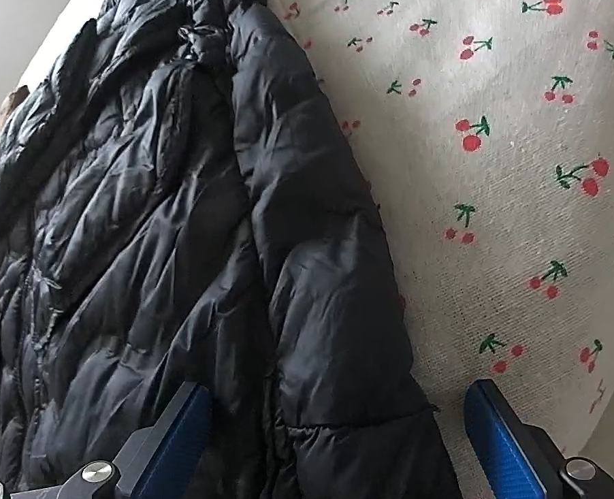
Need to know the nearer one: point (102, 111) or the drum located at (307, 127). I'd need a view that shows the drum, and this one doesn't.
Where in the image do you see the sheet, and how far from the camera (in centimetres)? (529, 104), 11.6 cm
